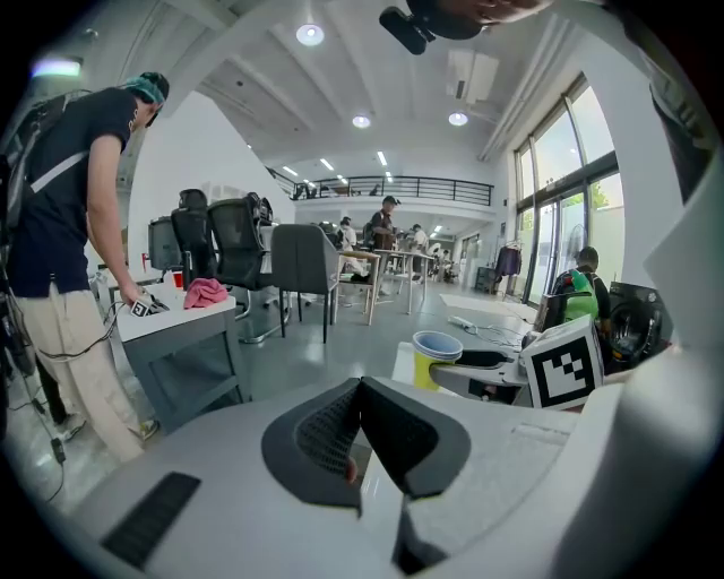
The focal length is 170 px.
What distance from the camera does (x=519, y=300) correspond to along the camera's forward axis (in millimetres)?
3184

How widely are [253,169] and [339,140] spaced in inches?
154.38

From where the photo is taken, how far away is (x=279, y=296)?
115.1 cm

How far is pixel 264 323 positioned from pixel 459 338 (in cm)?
183.0

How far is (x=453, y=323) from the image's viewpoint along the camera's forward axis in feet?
6.015

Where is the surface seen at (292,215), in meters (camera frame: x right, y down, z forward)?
(-2.004, -2.187, 4.585)

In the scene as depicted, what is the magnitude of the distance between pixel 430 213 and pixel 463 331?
4458 mm

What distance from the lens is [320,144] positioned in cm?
526.7

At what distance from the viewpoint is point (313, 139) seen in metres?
5.160

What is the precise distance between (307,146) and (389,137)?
10.426 ft

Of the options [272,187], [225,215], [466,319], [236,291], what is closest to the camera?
[225,215]

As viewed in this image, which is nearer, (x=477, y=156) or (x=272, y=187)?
(x=272, y=187)

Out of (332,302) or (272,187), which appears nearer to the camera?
(332,302)

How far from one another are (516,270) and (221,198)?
253.24 inches

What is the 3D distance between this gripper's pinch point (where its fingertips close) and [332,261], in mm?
968

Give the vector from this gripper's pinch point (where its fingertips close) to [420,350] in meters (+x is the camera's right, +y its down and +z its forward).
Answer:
(0.074, 0.030, 0.111)

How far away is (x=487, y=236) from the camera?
179.44 inches

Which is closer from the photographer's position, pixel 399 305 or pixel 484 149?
pixel 399 305

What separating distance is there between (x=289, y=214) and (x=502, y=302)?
587.9 centimetres

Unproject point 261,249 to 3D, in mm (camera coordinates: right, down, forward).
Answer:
(-661, -271, 1034)

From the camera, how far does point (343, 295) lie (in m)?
2.627

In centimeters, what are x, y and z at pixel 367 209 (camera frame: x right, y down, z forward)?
(21.2, -269.1, 541.3)

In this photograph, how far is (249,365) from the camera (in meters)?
0.876

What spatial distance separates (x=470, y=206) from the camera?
440.5 cm

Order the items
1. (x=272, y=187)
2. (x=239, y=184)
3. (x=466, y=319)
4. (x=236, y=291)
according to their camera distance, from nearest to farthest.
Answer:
(x=236, y=291), (x=466, y=319), (x=239, y=184), (x=272, y=187)

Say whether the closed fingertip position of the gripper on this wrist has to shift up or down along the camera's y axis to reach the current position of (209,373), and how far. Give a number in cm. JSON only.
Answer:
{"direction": "down", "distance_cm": 32.2}

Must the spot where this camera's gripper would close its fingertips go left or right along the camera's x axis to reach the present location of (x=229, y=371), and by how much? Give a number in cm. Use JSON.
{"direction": "left", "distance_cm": 59.4}
